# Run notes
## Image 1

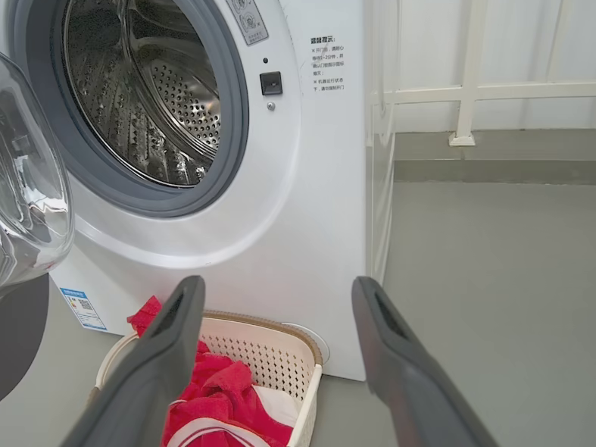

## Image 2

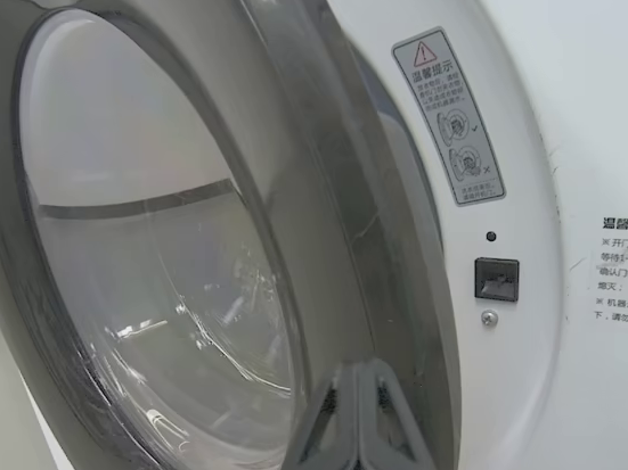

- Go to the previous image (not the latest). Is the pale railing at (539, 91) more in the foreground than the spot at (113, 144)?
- nope
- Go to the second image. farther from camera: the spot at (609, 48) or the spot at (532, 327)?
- I think the spot at (532, 327).
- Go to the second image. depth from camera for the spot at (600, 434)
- 26.2 cm.
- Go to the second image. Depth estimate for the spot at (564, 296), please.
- 25.8 cm.
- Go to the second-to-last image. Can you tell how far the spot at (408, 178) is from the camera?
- Roughly 127.0 cm from the viewpoint.
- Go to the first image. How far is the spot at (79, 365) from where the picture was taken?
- Approximately 71.1 cm.
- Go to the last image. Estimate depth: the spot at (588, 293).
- The spot at (588, 293) sits about 24.9 cm away.
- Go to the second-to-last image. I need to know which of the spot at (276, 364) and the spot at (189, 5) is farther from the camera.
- The spot at (276, 364) is farther.
